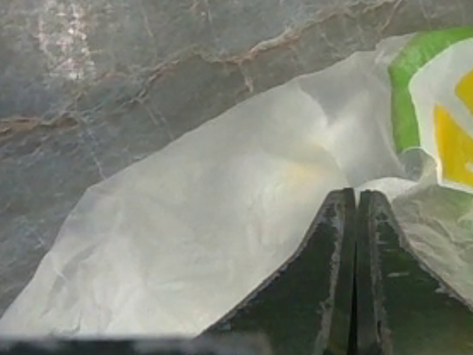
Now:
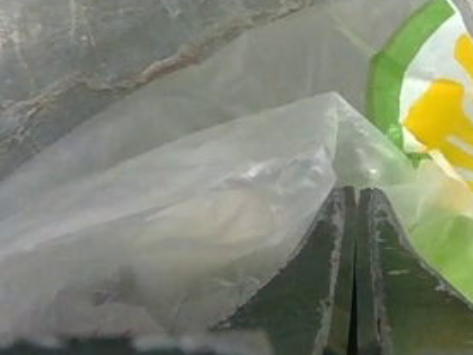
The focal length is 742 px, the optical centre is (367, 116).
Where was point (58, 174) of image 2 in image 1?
[171, 137]
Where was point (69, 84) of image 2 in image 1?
[186, 55]
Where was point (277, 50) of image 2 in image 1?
[371, 39]
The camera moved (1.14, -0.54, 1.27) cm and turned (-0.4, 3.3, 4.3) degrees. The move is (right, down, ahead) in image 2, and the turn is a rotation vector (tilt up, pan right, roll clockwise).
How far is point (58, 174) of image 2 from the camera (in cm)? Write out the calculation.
In image 1: (171, 137)
Lens distortion: small
Without the rotation = (171, 137) rotated by (0.4, -3.3, -4.3) degrees = (127, 149)
Shift in x = 127 - 58 = 69 px
Pixels from centre = 127 - 367 = -240 px
Depth = (focal length * move right - pixels from centre * move ahead) / shift = (742 * 1.14 - (-240) * 1.27) / 69 = (845.88 - (-304.8)) / 69 = 1150.68 / 69 = 16.7 cm
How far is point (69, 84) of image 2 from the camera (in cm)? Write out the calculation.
In image 1: (186, 55)
Lens distortion: small
Without the rotation = (186, 55) rotated by (0.4, -3.3, -4.3) degrees = (136, 64)
Shift in x = 136 - 69 = 67 px
Pixels from centre = 136 - 367 = -231 px
Depth = (focal length * move right - pixels from centre * move ahead) / shift = (742 * 1.14 - (-231) * 1.27) / 67 = (845.88 - (-293.37)) / 67 = 1139.25 / 67 = 17.0 cm
